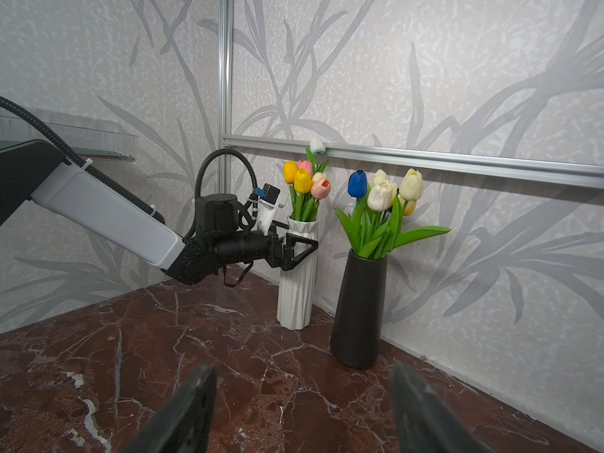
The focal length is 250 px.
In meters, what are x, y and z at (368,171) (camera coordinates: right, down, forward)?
(0.155, -0.120, 0.603)

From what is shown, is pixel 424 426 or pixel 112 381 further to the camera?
pixel 112 381

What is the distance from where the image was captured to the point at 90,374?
427 millimetres

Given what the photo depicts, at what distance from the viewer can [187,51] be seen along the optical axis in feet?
2.377

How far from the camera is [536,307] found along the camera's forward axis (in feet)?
1.486

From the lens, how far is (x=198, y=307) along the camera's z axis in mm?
635

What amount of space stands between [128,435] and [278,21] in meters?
0.873

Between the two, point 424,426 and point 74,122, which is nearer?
point 424,426

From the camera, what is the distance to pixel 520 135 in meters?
0.435

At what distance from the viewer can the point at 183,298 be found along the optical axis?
2.168 feet

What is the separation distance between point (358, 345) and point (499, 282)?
289 millimetres

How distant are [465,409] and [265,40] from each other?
91.8 cm

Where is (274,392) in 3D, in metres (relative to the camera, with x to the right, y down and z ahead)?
(-0.047, 0.265, 0.433)

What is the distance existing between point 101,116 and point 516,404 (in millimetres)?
1049

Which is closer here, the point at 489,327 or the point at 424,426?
the point at 424,426

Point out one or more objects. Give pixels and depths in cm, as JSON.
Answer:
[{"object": "black vase", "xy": [357, 306], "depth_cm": 47.2}, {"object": "white ribbed vase", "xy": [296, 291], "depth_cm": 56.9}]

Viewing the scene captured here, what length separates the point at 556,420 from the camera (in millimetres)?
452

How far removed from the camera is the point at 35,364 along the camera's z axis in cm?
43.4
